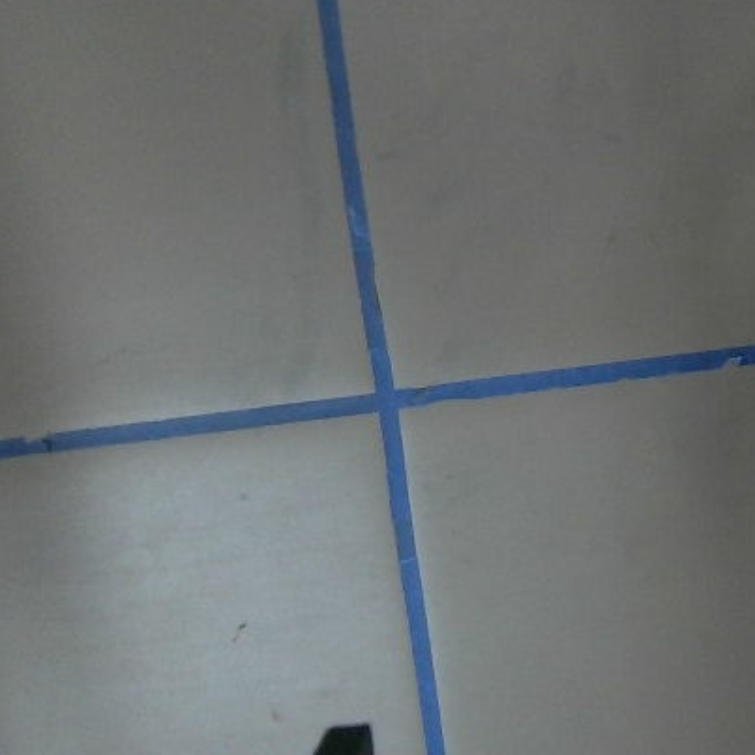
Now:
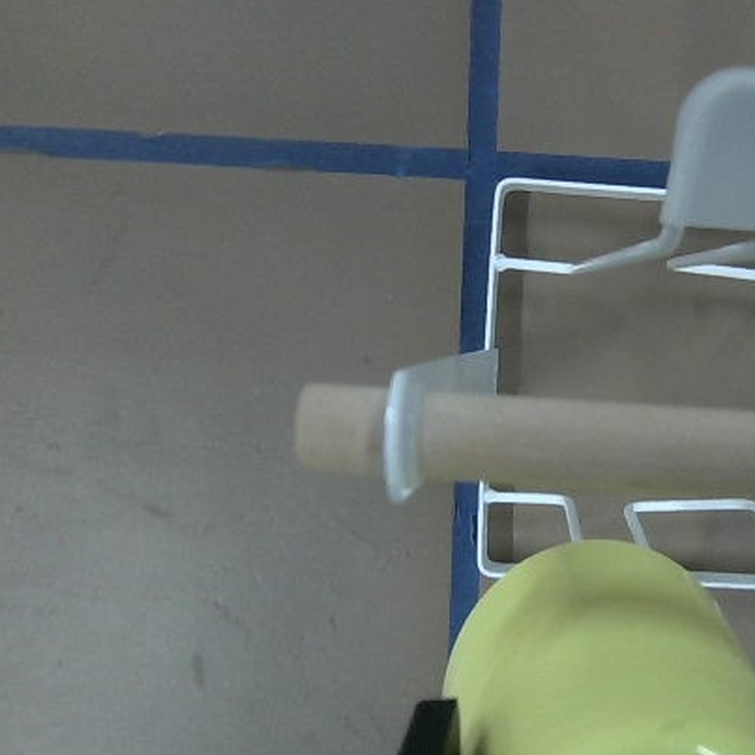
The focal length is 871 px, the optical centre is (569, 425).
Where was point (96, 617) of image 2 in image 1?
[577, 225]
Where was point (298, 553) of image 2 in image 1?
[713, 150]
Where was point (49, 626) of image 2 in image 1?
[544, 239]
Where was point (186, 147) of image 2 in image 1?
out of view
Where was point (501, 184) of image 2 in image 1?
out of view
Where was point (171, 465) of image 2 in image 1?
[616, 103]
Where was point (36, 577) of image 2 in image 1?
[531, 205]
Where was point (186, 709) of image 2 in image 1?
[649, 281]
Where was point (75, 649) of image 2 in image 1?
[565, 252]
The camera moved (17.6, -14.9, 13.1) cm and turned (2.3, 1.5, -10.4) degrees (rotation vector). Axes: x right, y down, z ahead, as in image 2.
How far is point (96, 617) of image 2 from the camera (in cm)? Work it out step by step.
Match in image 1: (577, 225)
Lens distortion: small
Corrected for the turn = (577, 225) rotated by (-2.3, -1.5, 10.4) degrees = (587, 264)
Disparity in x = 587 − 96 = 491 px
Pixels from centre = 587 − 569 = 18 px
Depth = (focal length × move right − pixels from centre × move ahead) / disparity = (871 × 17.6 − 18 × 13.1) / 491 = (15329.6 − 235.8) / 491 = 15093.8 / 491 = 30.7 cm
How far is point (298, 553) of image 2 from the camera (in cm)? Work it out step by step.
Match in image 1: (713, 150)
Lens distortion: small
Corrected for the turn = (713, 150) rotated by (-2.3, -1.5, 10.4) degrees = (732, 217)
Disparity in x = 732 − 298 = 434 px
Pixels from centre = 732 − 569 = 163 px
Depth = (focal length × move right − pixels from centre × move ahead) / disparity = (871 × 17.6 − 163 × 13.1) / 434 = (15329.6 − 2135.3) / 434 = 13194.3 / 434 = 30.4 cm
